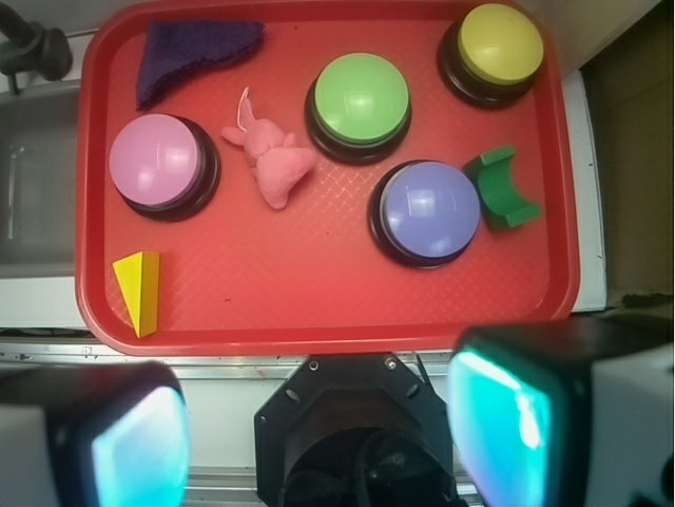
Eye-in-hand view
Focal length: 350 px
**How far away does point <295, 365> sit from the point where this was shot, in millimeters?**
about 285 mm

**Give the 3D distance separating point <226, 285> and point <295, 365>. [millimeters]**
about 87 mm

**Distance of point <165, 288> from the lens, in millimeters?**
about 285 mm

